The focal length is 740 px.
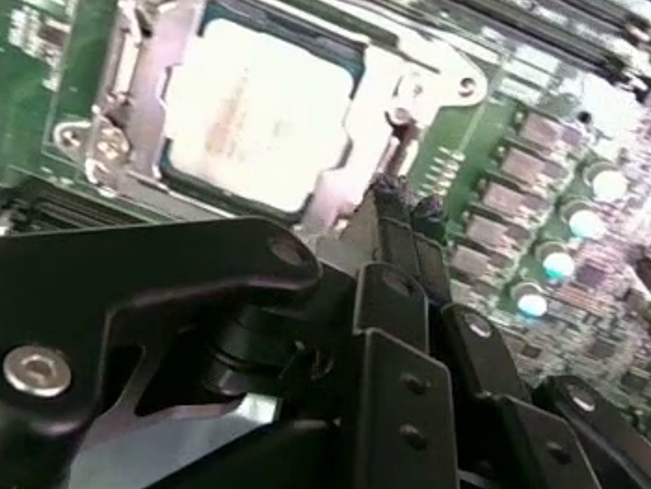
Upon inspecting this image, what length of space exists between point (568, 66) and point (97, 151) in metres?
0.13

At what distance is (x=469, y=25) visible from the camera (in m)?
0.18

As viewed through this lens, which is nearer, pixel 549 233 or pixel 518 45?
pixel 518 45

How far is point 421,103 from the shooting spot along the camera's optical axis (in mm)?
191

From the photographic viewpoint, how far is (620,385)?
231 millimetres

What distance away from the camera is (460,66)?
190 millimetres

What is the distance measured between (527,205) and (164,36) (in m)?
0.11

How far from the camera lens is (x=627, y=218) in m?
0.21

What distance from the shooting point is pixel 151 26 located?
18.8 cm

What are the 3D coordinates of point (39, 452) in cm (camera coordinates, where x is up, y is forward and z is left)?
(-1.9, 6.8, 2.6)

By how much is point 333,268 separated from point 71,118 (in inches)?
4.53

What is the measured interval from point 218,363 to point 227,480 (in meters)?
0.04

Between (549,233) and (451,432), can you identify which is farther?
(549,233)

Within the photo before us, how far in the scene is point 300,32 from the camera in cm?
18.6

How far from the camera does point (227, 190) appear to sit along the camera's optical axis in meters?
0.20

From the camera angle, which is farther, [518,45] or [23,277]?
[518,45]

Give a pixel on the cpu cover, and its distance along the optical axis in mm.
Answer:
[134, 64], 192 mm

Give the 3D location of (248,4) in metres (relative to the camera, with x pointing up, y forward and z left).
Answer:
(0.058, 0.184, 0.019)
